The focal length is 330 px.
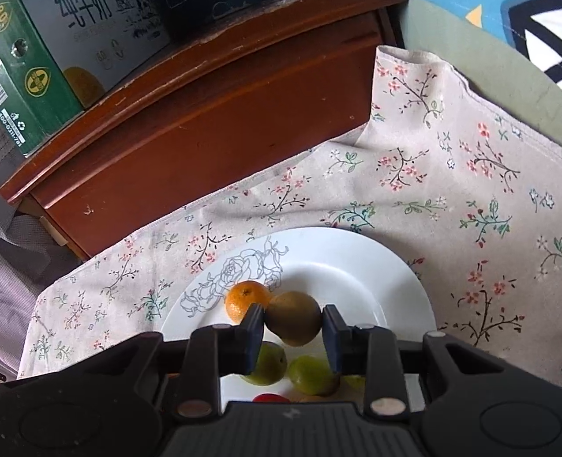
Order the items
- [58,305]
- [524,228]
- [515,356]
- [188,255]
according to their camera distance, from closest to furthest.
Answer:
[515,356] → [524,228] → [188,255] → [58,305]

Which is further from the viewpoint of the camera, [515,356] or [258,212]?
[258,212]

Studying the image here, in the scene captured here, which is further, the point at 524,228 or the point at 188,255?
the point at 188,255

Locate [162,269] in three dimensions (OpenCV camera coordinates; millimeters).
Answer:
(-121, 41, 319)

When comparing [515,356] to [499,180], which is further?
[499,180]

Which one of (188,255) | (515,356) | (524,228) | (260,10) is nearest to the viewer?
(515,356)

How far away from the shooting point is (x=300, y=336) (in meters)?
0.133

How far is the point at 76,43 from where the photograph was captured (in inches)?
9.57

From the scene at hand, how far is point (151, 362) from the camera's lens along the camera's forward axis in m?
0.074

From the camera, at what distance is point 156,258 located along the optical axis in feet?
1.081

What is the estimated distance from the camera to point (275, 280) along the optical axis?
24.9cm

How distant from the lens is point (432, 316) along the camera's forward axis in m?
0.171

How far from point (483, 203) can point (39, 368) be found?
496mm

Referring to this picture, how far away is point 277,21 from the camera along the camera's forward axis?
0.230m

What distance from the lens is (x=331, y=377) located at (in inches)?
6.51

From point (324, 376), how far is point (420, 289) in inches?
3.07

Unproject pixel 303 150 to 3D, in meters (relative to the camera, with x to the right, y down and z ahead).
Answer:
(0.023, -0.081, 0.336)

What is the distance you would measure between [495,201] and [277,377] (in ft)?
0.634

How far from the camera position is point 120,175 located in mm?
318

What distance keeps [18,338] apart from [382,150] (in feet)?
2.378

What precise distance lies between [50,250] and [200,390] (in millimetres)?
608

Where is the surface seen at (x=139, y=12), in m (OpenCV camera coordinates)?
(-0.211, -0.319, 0.375)

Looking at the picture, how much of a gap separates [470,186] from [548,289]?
0.104 m
